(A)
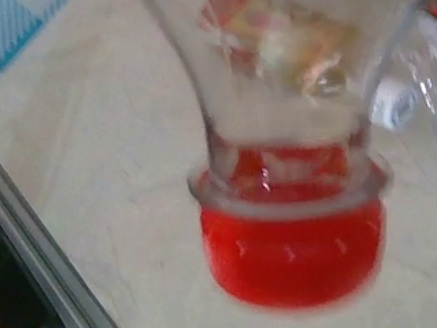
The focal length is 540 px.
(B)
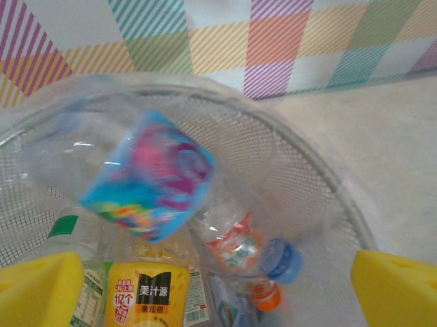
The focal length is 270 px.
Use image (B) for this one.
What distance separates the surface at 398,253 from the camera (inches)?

15.5

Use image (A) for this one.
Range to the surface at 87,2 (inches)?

26.1

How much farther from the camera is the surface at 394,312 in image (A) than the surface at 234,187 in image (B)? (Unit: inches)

2.7

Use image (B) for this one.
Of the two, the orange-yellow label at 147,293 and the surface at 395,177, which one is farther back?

surface at 395,177

